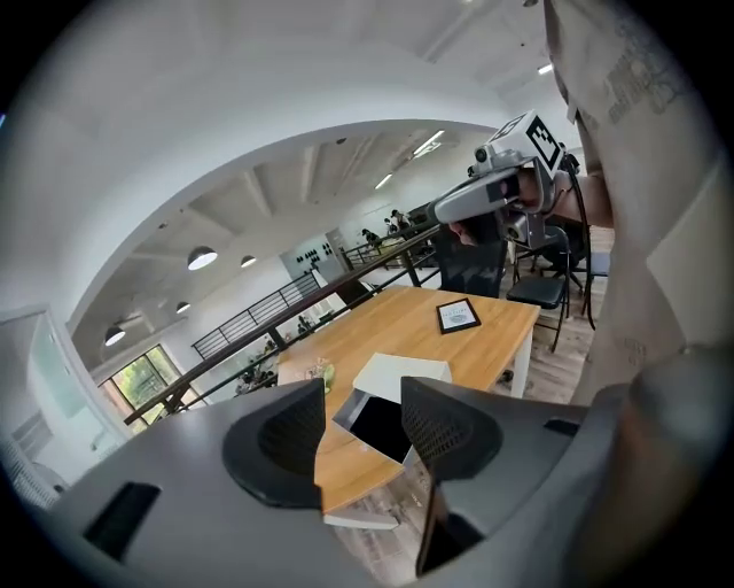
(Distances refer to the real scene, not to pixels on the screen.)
The straight-line distance between pixel (419, 288) and pixel (223, 170) is 60.8 inches.
Between pixel (419, 288) and pixel (471, 304), the nearer to the camera turns out to be pixel (471, 304).
The estimated depth of pixel (349, 363) from the camera is 26.7 inches.
Pixel (260, 300) is at a depth of 212.3 inches.
Measured from the camera, the closer of pixel (223, 170) and pixel (282, 281) is pixel (223, 170).
The range from the camera to pixel (443, 298) is 32.4 inches.
The real-world distance between pixel (443, 298) and pixel (471, 304) is approximately 7.2 inches.
